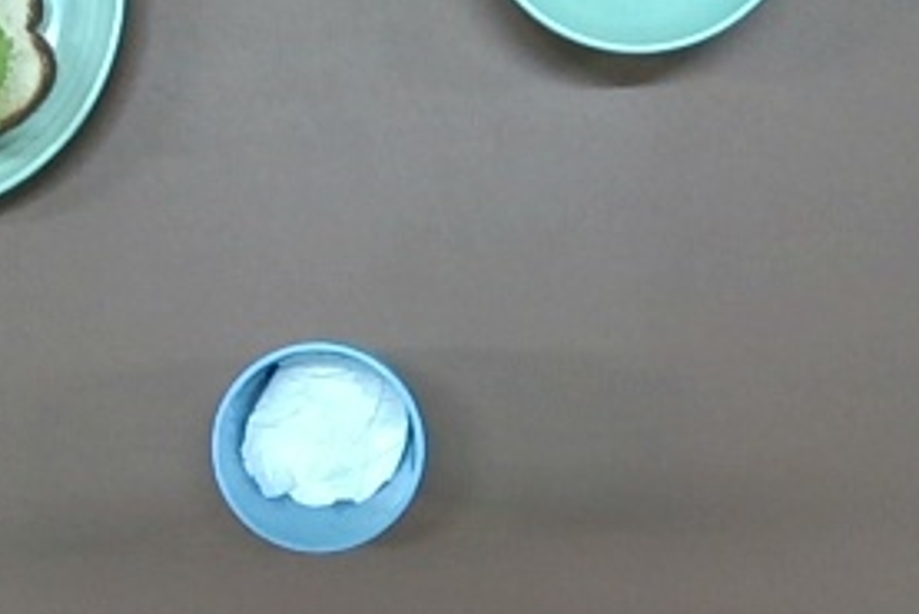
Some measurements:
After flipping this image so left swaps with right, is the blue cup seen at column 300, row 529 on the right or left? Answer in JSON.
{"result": "right"}
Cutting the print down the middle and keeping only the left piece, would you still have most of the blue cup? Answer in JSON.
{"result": "yes"}
